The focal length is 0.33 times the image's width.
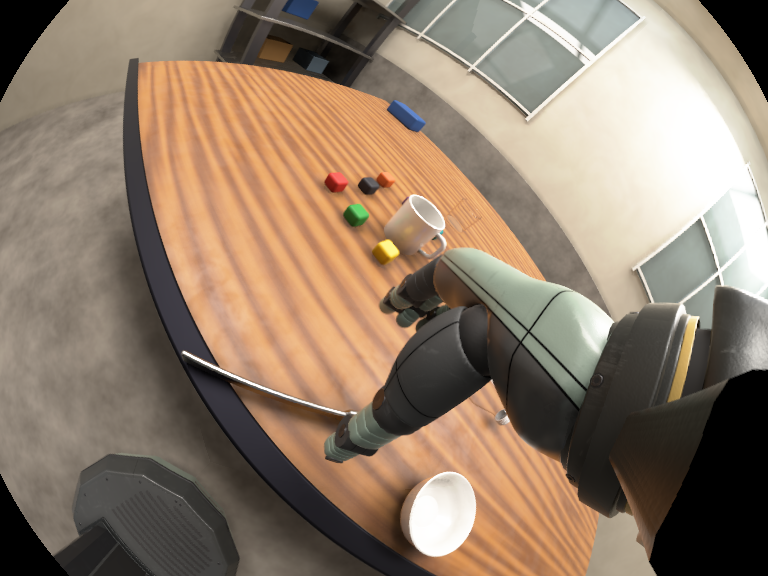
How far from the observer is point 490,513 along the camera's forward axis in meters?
0.324

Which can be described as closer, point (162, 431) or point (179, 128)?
point (179, 128)

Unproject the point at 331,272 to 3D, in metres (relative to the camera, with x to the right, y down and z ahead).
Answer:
(-0.087, -0.026, 0.418)

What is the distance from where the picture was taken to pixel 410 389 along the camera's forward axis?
0.319 ft

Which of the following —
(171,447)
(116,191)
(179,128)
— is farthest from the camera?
(116,191)

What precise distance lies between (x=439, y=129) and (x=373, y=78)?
0.968 m

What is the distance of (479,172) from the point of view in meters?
1.910

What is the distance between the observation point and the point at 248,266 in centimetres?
33.1

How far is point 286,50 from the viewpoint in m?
1.591

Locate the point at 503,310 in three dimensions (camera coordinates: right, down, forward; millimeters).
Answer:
(40, 7, 79)

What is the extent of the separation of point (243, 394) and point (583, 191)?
2.316 metres

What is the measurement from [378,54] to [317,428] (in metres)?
3.033

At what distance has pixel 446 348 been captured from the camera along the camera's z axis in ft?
0.293

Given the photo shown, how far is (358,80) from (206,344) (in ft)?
9.730

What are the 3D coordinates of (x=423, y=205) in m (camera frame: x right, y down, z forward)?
(0.091, -0.190, 0.566)

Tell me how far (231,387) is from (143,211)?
282 mm

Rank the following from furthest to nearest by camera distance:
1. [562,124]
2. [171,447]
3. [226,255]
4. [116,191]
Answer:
[562,124]
[116,191]
[171,447]
[226,255]

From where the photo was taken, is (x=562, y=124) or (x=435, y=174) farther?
(x=562, y=124)

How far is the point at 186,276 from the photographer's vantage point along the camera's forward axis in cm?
26.4

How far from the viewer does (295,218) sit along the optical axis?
43.1 cm

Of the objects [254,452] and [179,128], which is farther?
[179,128]

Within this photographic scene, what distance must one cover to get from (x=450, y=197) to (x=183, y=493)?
1.408m

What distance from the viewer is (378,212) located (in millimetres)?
600
